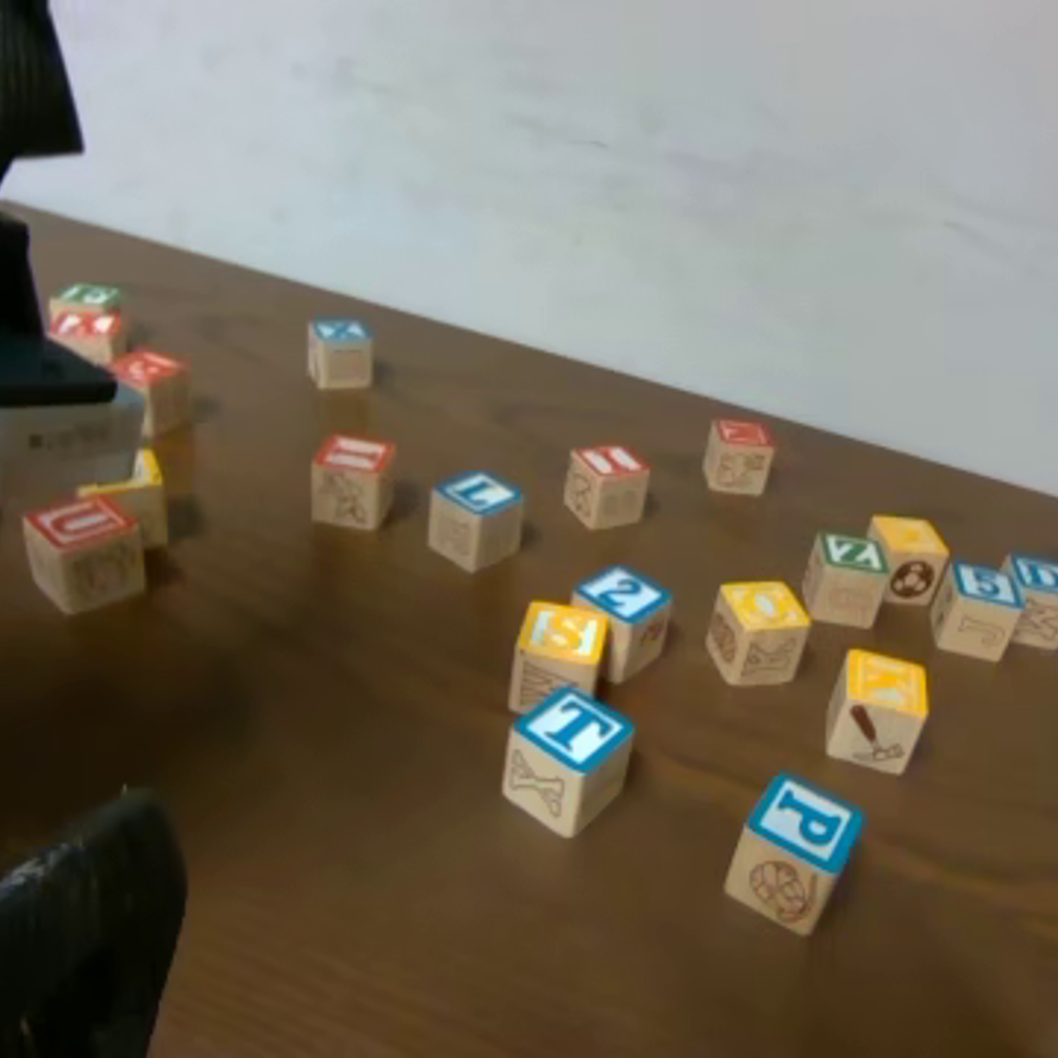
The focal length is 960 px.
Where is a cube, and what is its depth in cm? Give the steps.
Location: (574, 736)
Opposite edges: (534, 816), (598, 703)
Size in pixels = √((598 − 534)² + (816 − 703)²) = 130 px
Real size ≈ 4.1 cm
Depth = focal length × real size ÷ size in pixels = 960 × 4.1 ÷ 130 = 30.3 cm
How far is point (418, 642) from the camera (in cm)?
37.4
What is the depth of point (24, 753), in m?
0.296
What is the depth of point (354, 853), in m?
0.288
